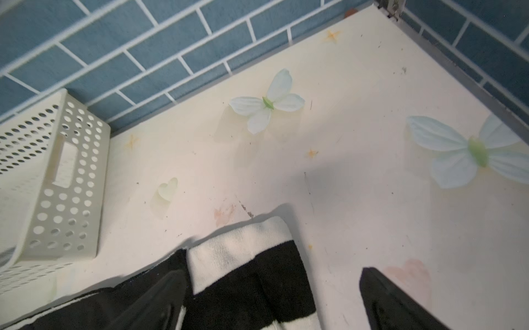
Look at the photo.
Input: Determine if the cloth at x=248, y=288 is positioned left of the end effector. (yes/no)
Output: yes
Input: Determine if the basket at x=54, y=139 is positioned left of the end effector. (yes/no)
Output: yes
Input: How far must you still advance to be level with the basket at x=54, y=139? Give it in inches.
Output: 7.1in
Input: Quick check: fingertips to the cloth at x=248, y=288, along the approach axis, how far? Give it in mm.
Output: 59mm
